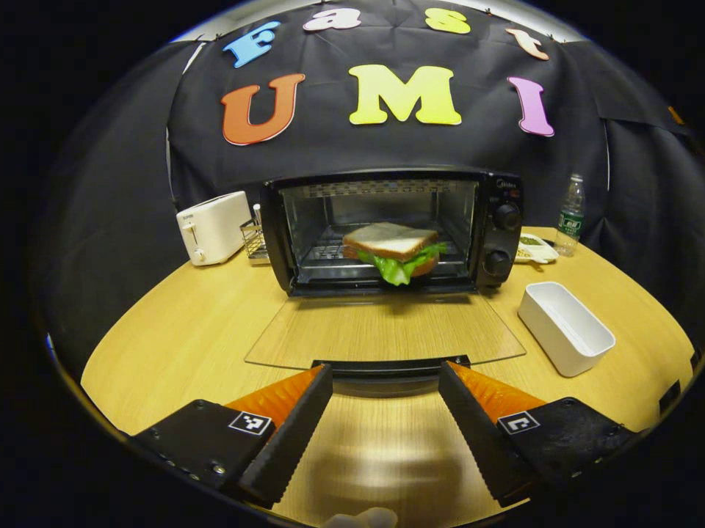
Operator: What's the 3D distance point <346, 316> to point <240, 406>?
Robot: Just about 0.214 m.
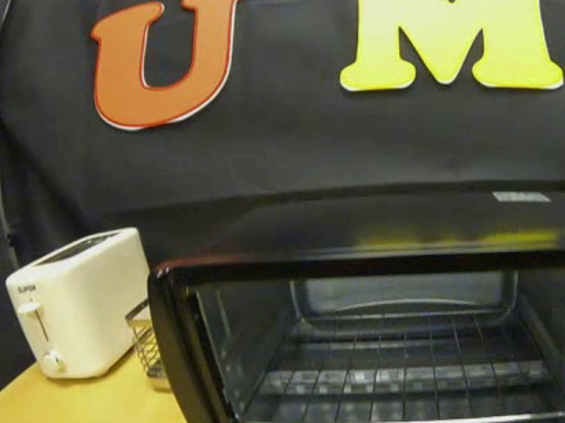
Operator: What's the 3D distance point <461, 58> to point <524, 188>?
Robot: Just about 0.238 m.
